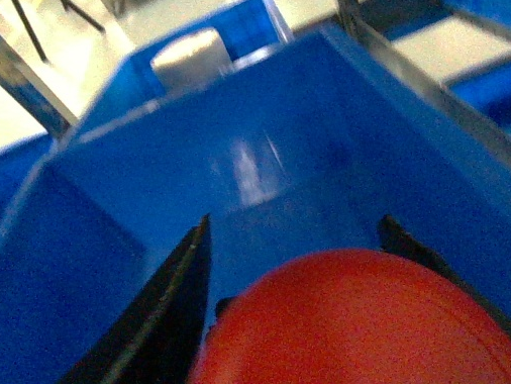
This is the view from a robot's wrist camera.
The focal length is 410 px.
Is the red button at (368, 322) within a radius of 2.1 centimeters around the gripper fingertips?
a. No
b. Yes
a
